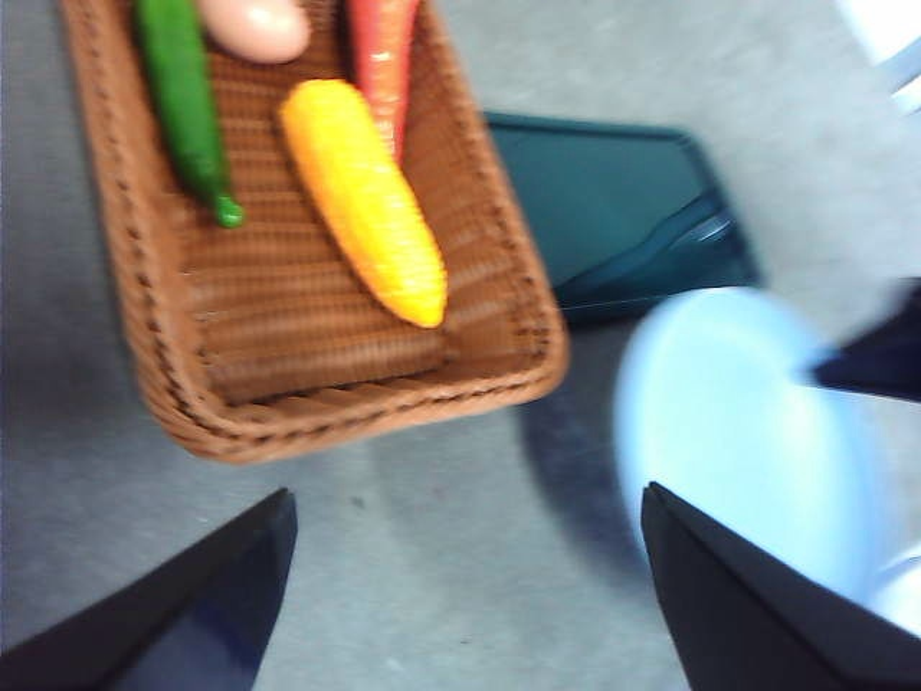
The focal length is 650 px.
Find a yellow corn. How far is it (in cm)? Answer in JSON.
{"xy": [353, 179], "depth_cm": 32.2}
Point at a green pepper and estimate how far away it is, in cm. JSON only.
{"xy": [167, 22], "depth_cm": 31.9}
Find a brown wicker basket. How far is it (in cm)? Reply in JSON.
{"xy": [269, 359], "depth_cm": 31.2}
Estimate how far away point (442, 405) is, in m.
0.288
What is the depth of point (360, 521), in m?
0.316
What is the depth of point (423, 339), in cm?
36.0
